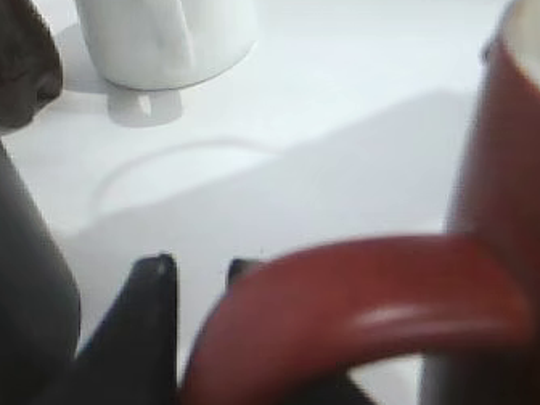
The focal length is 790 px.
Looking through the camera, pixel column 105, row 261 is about 11.6 inches away.
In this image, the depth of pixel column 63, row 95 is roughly 15.0 inches.
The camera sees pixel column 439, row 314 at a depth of 3.0 inches.
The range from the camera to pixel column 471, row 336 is 3.0 inches.
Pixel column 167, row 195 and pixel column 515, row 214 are 9.6 inches apart.
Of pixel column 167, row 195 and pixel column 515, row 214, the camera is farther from pixel column 167, row 195.
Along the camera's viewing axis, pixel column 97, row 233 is 12.0 inches out.
